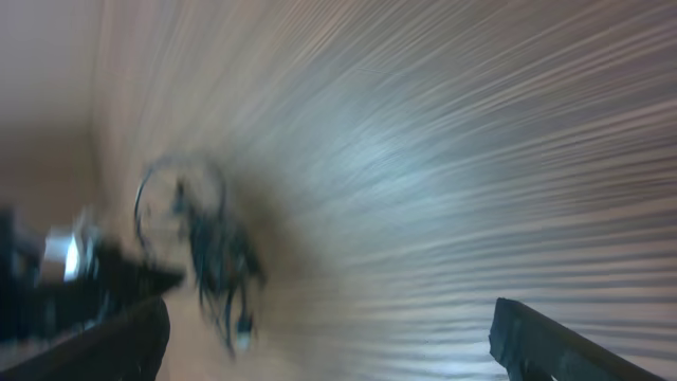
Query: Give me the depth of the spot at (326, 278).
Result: 0.223 m
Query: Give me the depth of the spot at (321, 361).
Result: 0.242 m
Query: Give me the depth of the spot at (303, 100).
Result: 0.214 m
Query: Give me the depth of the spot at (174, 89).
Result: 0.377 m
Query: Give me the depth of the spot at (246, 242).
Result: 0.300 m
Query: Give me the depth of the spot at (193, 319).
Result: 0.452 m
